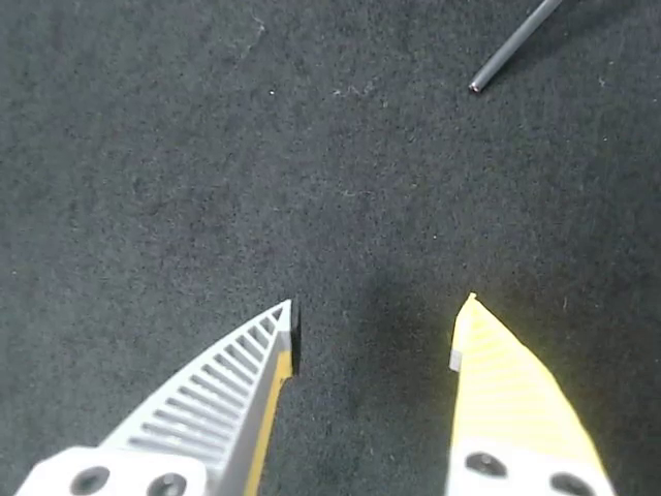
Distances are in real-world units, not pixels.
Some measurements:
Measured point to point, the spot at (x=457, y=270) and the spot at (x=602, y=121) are 6.9 cm apart.
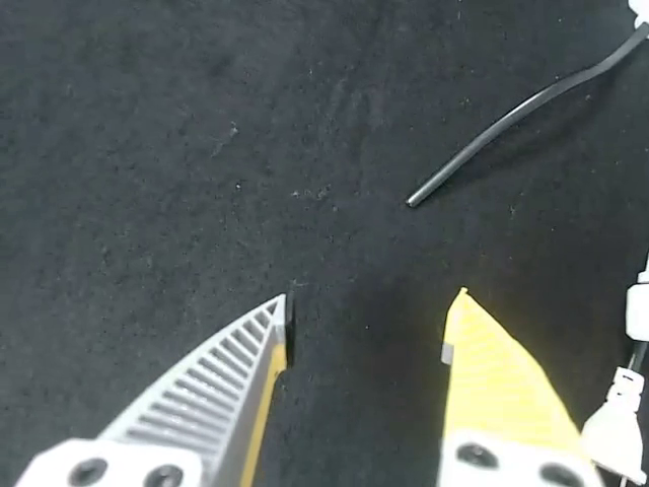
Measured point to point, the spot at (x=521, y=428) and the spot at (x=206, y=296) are 12.5 cm apart.
